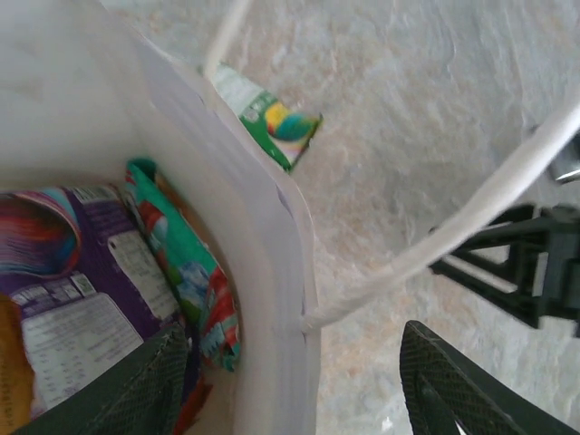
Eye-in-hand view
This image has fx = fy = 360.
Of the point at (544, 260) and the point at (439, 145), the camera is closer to the point at (544, 260).
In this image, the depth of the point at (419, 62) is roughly 46.5 cm.
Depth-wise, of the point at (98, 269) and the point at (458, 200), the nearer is the point at (98, 269).
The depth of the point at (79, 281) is 17.9 cm.
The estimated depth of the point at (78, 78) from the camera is 15.0 cm.
